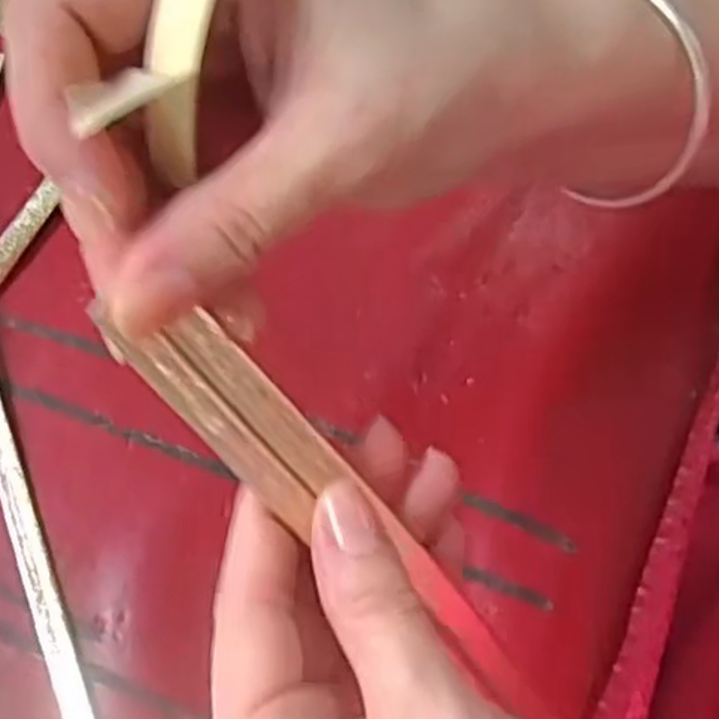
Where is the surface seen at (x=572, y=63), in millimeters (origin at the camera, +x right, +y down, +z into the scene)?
(42, -59, 199)

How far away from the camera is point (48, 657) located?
0.29m

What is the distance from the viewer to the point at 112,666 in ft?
0.94

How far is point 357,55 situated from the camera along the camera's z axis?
173mm

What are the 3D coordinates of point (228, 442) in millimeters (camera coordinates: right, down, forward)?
(-27, 17, 190)

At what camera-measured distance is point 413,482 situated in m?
0.21

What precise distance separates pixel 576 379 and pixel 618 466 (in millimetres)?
32

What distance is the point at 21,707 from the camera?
283 millimetres

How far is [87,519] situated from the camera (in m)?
0.30

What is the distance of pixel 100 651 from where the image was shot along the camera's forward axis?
28.8 cm

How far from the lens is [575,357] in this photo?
13.28 inches

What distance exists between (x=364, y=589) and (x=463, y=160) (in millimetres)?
85

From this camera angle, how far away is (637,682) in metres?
0.32

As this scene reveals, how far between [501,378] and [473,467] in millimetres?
35

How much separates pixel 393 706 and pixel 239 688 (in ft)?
0.09

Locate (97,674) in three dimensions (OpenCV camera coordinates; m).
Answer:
(-0.081, 0.097, 0.285)
